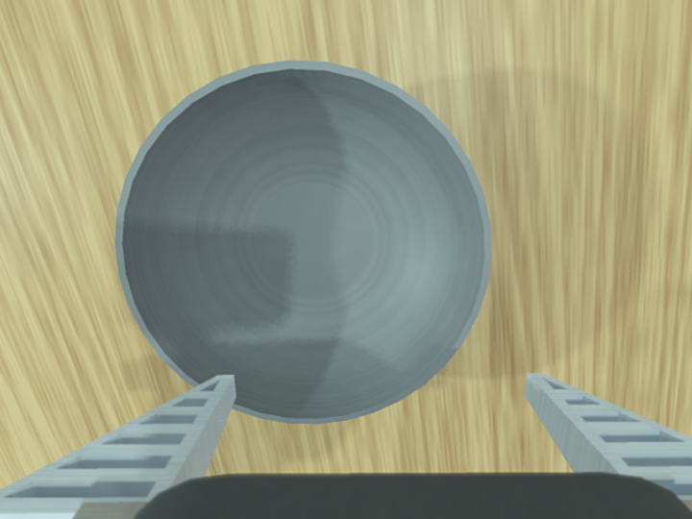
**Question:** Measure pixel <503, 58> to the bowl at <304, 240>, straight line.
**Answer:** 0.13 m

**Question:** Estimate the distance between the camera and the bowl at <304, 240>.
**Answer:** 0.21 m

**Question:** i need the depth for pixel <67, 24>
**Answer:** 0.18 m

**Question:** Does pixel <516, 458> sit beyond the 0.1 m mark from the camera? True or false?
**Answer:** true

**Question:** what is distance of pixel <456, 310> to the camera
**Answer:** 0.18 m

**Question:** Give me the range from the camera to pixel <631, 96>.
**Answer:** 0.20 m

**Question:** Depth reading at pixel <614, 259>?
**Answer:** 0.22 m

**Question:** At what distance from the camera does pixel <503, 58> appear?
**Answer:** 0.19 m

